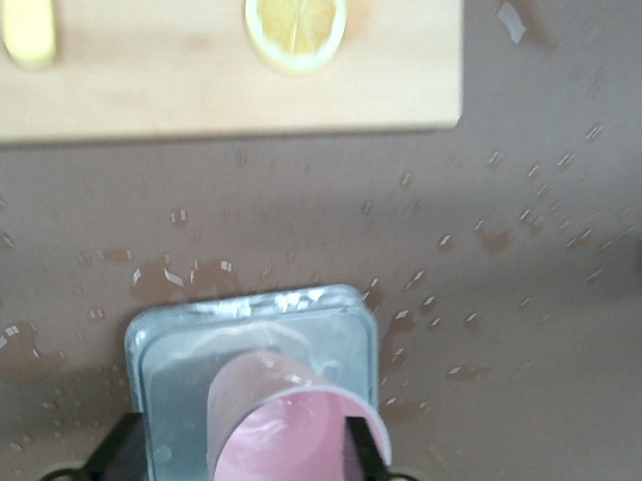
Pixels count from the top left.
Query: distance from camera to the pink cup located at (286, 463)? Measure in mm.
Result: Approx. 244 mm
Query: in gripper frame, up/down to the grey scale tray located at (246, 344)? Measure in mm.
Result: 17 mm up
Query: In the gripper's frame, where vertically is the pink cup located at (286, 463) compared with the gripper's line of pointing? Measure in mm.
Result: 44 mm down
Query: Does the end effector need a leftward or rightward shift to align with the pink cup located at (286, 463)?
Result: Right
